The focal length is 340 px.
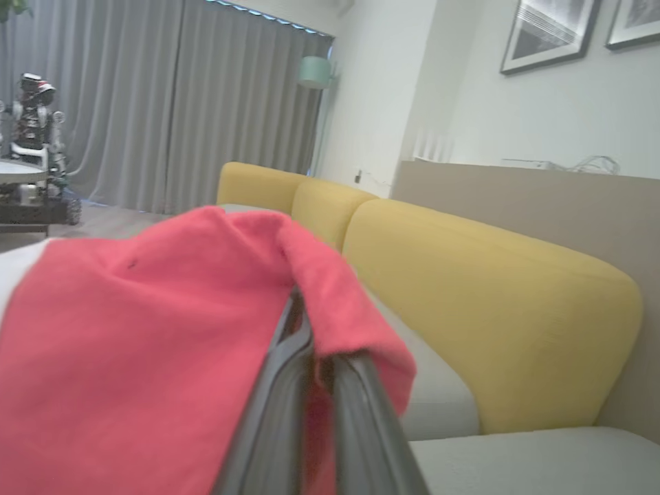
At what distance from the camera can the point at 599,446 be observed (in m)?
0.599

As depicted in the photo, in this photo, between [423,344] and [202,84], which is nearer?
[423,344]

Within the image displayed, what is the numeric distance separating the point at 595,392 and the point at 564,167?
872 mm

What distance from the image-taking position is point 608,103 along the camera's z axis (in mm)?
1167

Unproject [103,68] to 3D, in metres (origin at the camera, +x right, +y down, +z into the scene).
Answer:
(-1.908, -1.511, 2.641)

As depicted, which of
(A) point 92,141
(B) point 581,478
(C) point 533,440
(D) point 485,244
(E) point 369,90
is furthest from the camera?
(A) point 92,141

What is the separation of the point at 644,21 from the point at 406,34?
1223 mm

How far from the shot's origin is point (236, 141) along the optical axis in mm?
3176

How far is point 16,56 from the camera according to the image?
7.821 ft

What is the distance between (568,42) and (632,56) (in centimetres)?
26.1

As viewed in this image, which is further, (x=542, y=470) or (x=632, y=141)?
(x=632, y=141)

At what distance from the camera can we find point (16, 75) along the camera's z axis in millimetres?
2404

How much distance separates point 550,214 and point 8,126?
2798mm

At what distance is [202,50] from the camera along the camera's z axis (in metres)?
2.883

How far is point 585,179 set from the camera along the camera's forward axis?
956mm

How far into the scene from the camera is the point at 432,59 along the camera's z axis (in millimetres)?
1803

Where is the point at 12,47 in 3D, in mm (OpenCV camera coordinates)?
(-2498, -1582, 2354)
